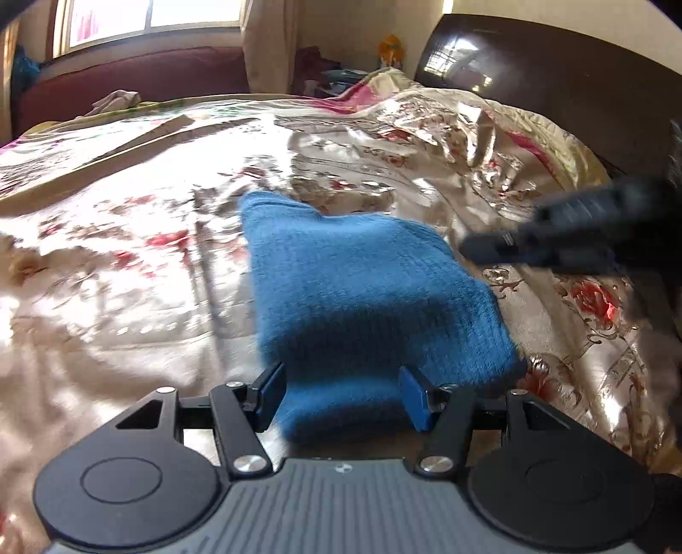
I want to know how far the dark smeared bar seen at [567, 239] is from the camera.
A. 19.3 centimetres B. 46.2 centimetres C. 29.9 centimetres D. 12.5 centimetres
D
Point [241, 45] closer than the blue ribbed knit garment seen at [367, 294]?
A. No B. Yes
A
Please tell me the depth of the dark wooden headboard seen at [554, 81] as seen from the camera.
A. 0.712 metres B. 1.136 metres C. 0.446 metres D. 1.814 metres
A
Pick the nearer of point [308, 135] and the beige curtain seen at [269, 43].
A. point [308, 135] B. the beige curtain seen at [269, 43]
A
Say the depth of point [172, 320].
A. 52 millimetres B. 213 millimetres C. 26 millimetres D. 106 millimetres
B
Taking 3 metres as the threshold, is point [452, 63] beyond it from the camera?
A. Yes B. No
B
